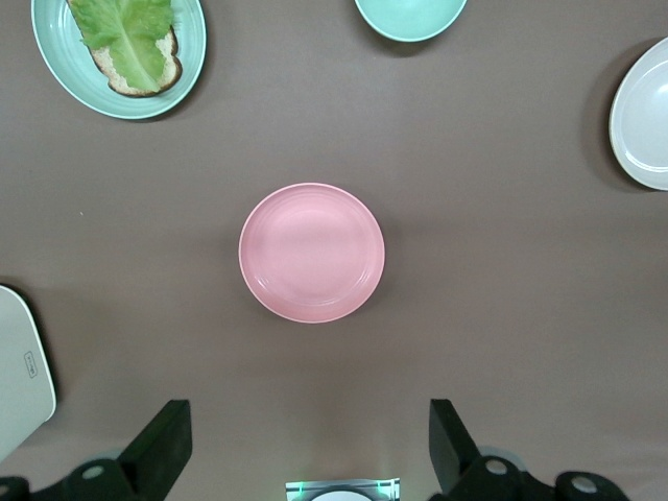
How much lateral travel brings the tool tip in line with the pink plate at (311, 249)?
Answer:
It comes to 1.0 in to the left.
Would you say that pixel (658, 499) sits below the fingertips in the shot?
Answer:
Yes.
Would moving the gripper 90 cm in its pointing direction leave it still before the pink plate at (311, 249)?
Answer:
no
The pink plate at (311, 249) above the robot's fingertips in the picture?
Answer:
Yes.
